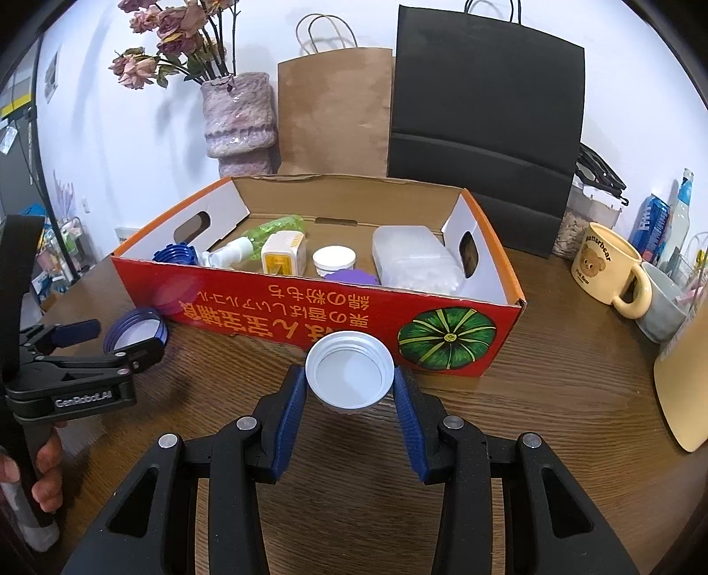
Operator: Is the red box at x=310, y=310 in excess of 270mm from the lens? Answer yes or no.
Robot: no
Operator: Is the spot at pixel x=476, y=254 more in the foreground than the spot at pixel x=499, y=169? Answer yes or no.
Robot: yes
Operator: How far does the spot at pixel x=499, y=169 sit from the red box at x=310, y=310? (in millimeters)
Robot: ~296mm
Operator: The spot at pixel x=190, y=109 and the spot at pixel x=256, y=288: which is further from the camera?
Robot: the spot at pixel x=190, y=109
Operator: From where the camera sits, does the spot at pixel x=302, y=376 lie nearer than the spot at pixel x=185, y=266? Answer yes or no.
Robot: yes
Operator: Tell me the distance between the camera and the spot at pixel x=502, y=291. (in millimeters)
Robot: ~151mm
